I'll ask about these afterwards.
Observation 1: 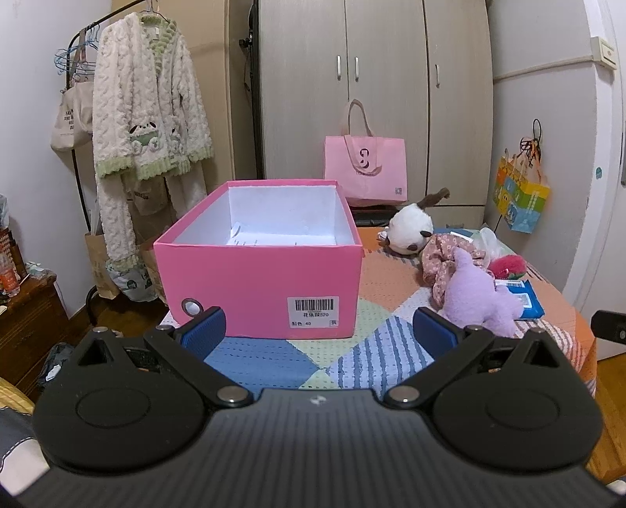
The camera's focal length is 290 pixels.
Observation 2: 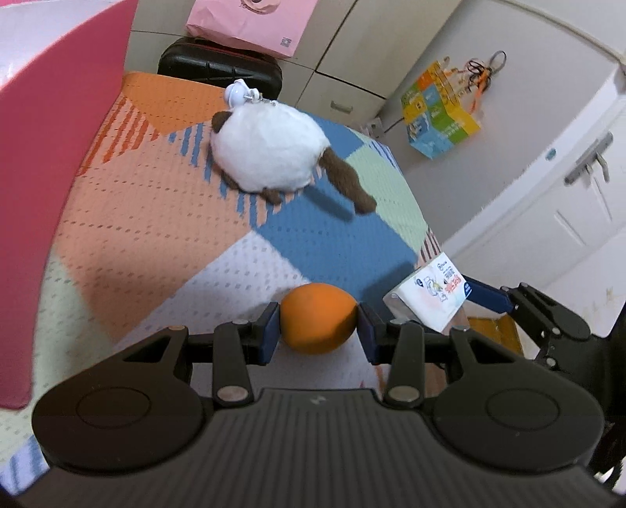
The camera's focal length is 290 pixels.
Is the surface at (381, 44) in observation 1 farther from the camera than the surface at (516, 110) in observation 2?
Yes.
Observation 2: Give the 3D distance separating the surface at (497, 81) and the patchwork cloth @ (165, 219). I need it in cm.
89.3 centimetres.
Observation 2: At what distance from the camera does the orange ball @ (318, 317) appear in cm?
13.9 centimetres.
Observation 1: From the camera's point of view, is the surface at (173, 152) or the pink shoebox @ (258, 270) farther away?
The surface at (173, 152).
